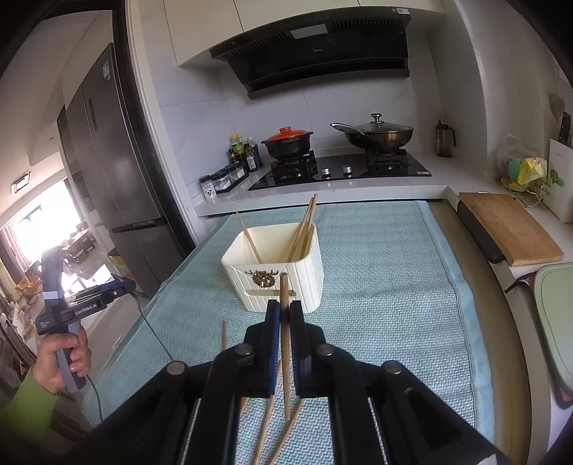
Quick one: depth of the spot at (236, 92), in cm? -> roughly 108 cm
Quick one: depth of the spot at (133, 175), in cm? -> roughly 87 cm
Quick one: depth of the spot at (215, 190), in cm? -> roughly 100 cm
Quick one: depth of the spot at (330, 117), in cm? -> roughly 106 cm
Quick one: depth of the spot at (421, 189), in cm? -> roughly 60 cm
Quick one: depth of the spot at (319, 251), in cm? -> roughly 42 cm
